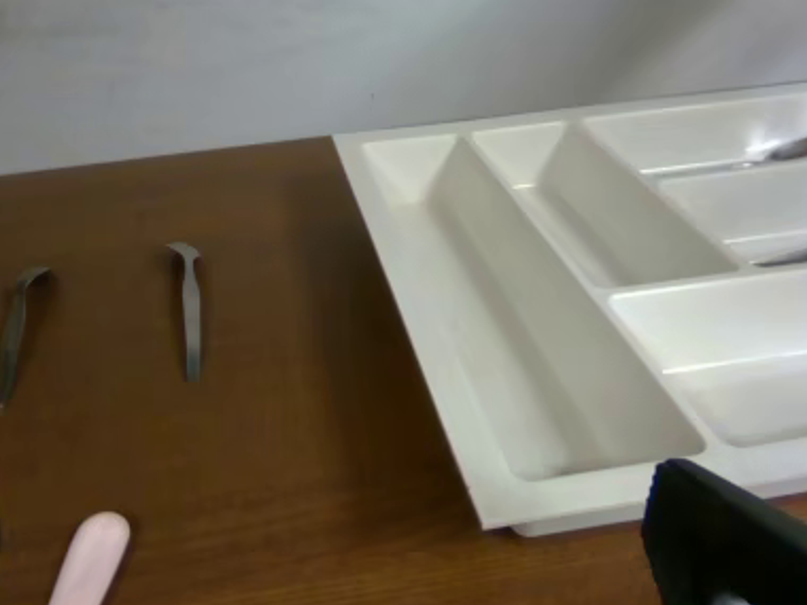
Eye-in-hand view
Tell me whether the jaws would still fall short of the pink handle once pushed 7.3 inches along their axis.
no
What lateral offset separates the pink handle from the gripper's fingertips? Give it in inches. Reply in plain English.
3.6 inches to the left to line up with the pink handle.
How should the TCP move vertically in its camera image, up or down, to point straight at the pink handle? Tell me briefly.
Down from the camera's view.
